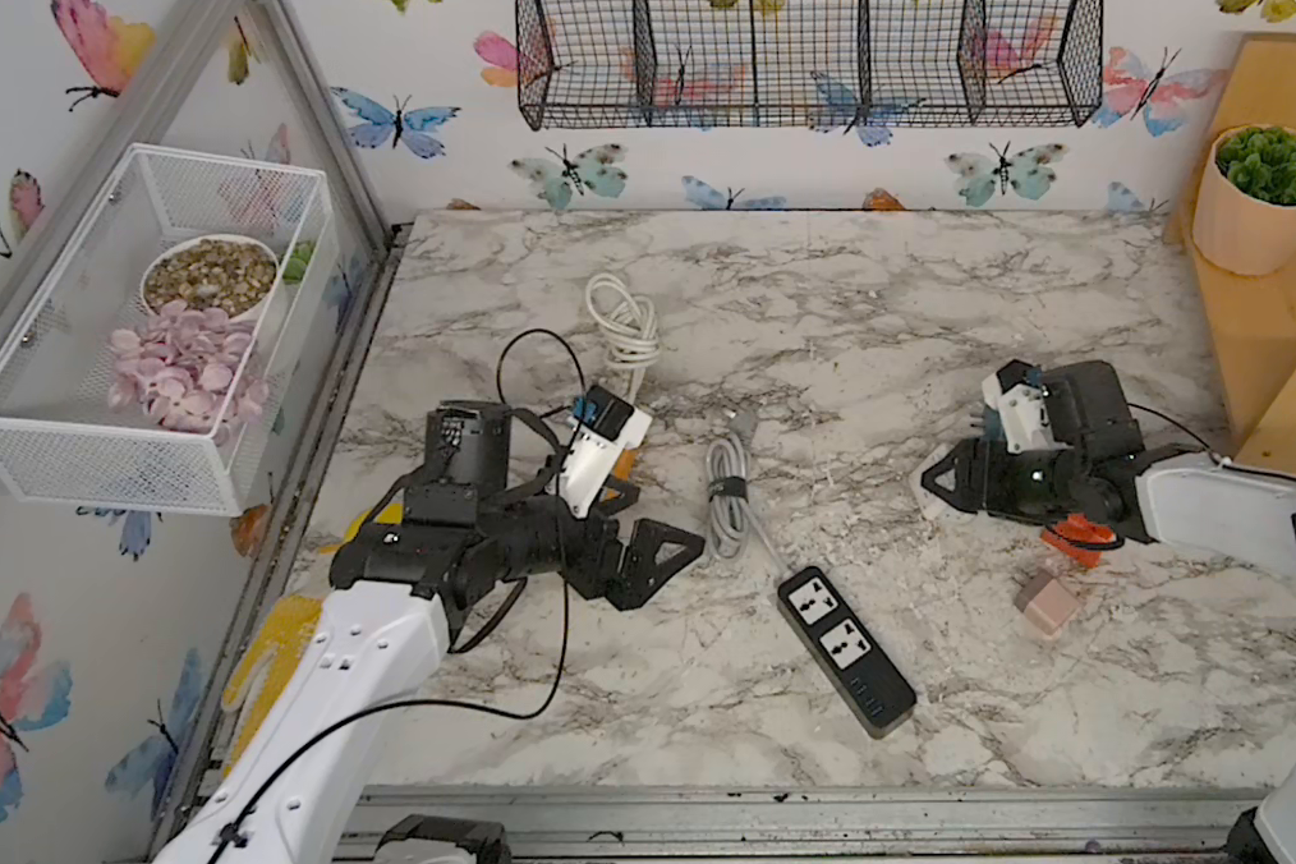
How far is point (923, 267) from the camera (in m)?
1.196
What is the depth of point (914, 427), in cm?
104.7
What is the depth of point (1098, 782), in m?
0.823
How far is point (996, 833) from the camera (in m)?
0.821
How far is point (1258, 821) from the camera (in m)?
0.661
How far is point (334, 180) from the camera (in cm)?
116.3
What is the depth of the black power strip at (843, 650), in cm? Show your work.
Physical span ~ 16.8 cm
Edge pixels: (781, 576), (905, 725)
Span in the image = sqrt((905 - 781)**2 + (725 - 576)**2) = 194 px
Focal length ~ 960 px
Depth = focal length * physical span / span in the image = 960 * 16.8 / 194 = 83.1 cm
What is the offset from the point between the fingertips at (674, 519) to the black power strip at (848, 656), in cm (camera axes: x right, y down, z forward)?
14.8, 13.5, 6.3
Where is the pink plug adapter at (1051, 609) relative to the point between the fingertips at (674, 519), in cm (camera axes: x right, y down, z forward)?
33.9, 10.4, 10.2
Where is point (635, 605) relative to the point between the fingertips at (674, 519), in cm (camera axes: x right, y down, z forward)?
-1.7, 4.4, -9.3
